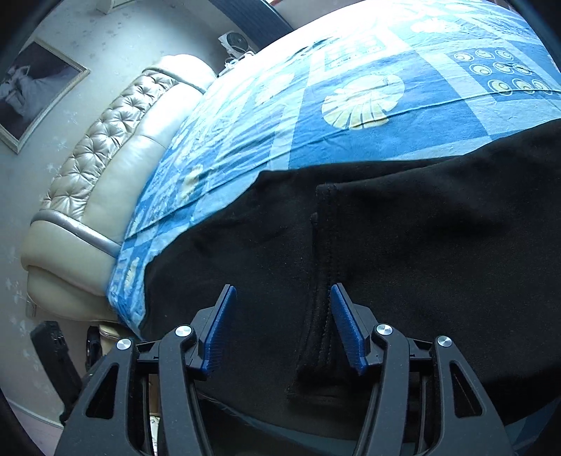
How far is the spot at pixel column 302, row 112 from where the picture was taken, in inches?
It's 10.9 inches away.
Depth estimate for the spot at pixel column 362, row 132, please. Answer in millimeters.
187 millimeters, roughly.
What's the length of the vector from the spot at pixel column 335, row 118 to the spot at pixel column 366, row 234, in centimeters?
Estimated: 16.6 centimeters.
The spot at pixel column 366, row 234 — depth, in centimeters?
The camera is 12.8 centimeters from the spot at pixel column 366, row 234.
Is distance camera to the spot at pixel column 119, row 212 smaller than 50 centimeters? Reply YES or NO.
NO
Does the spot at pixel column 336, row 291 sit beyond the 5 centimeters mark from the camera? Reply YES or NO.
YES
